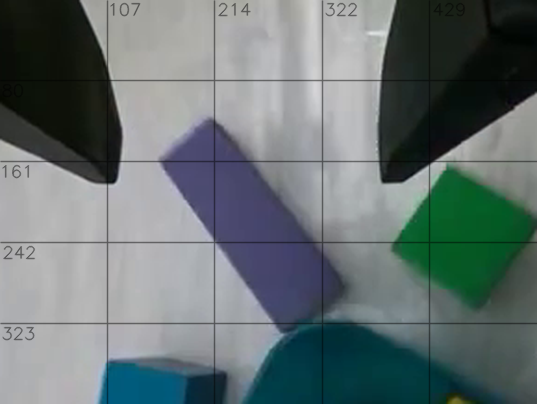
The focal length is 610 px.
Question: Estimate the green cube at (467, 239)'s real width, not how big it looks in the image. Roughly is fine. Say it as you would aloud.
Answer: thirty millimetres

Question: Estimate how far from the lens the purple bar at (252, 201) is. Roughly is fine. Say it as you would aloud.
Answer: two hundred ten millimetres

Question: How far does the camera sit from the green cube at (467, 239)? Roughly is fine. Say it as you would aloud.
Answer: one hundred seventy millimetres

